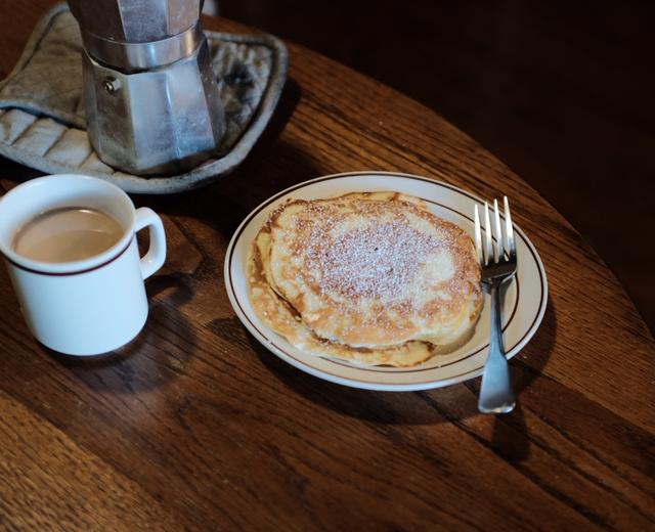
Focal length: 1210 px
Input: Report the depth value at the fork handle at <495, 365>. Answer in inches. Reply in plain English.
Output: Along the camera's viewing axis, the fork handle at <495, 365> is 26.0 in out.
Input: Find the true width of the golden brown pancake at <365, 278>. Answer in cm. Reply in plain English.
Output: To fit around the golden brown pancake at <365, 278>, the fingers should spread 13.3 cm.
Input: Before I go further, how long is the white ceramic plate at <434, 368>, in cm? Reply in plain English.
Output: The actual length of the white ceramic plate at <434, 368> is close to 18.7 cm.
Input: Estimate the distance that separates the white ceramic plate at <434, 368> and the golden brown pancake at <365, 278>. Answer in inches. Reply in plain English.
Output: The white ceramic plate at <434, 368> and the golden brown pancake at <365, 278> sit about 2.6 in from each other.
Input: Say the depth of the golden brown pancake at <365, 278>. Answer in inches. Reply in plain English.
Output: From the lens, the golden brown pancake at <365, 278> is about 27.1 in away.
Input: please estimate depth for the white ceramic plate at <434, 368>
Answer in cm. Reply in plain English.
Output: From the lens, the white ceramic plate at <434, 368> is about 66.5 cm away.
